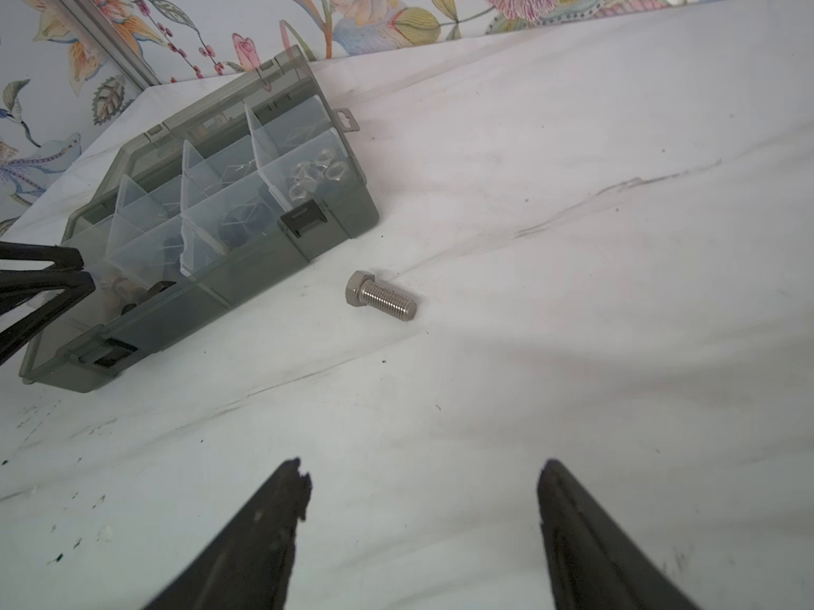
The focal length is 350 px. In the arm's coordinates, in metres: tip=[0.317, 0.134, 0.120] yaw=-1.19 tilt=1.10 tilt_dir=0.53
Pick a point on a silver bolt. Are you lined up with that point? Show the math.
Silver bolt: at (365, 292)
Going straight down, the gripper lands at: (474, 507)
Gap right in the image ≈ -0.062 m
Gap up in the image ≈ 0.122 m
Image right, in the arm's axes = (cos(yaw), sin(yaw)) = (cos(-1.19), sin(-1.19)) = (0.372, -0.928)
Image up, in the arm's axes = (-sin(yaw), cos(yaw)) = (0.928, 0.372)
Move = gap right * image right + gap up * image up = -0.062 * (0.372, -0.928) + 0.122 * (0.928, 0.372) = (0.090, 0.103) m
Goal = tip + move = (0.317, 0.134) + (0.090, 0.103) = (0.407, 0.237) m
Length of the move = sqrt(0.090^2 + 0.103^2) = 0.137 m
Lined up (within 0.02 m)? 0.137 >= 0.02, so no
